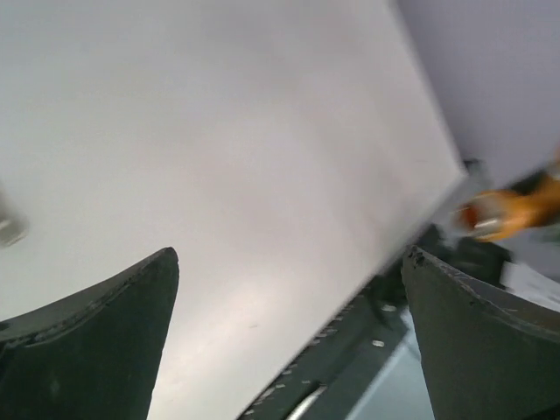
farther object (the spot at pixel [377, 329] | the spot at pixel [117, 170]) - The spot at pixel [377, 329]
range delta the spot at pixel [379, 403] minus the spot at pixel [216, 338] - 12cm
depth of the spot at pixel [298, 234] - 49cm
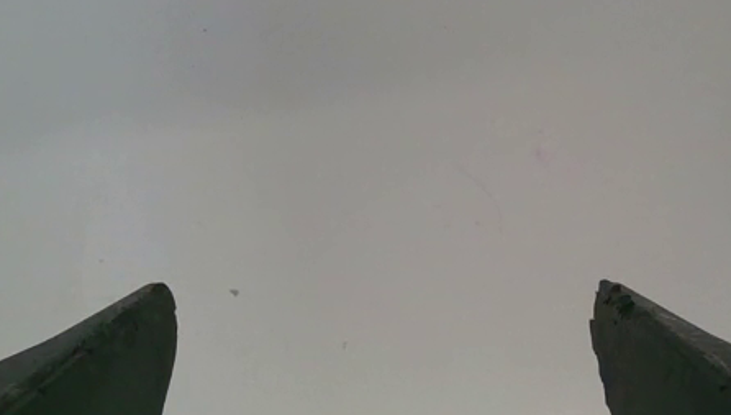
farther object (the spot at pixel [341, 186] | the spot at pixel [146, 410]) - The spot at pixel [341, 186]
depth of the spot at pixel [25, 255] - 32cm
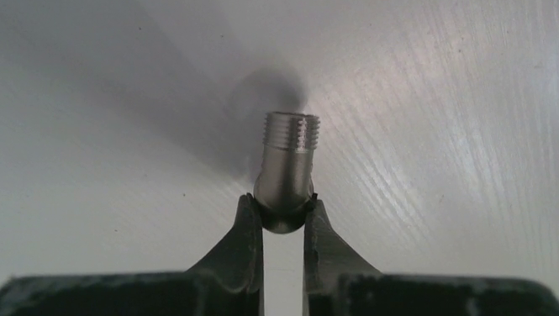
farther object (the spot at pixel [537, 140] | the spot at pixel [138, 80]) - The spot at pixel [537, 140]
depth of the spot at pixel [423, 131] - 15cm
